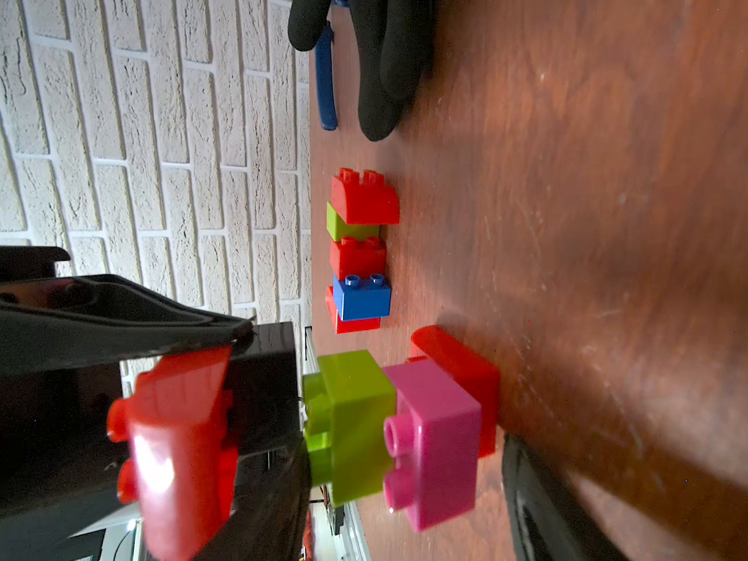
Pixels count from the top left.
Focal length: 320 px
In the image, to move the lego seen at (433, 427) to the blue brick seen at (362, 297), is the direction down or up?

Up

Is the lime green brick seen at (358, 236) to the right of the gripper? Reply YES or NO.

NO

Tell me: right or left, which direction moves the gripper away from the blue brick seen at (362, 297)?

Right

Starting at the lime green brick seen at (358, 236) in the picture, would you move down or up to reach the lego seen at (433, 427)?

Down

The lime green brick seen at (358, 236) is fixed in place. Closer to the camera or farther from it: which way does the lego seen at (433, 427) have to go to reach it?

Farther

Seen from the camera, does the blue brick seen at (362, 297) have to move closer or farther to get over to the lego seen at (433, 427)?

Closer

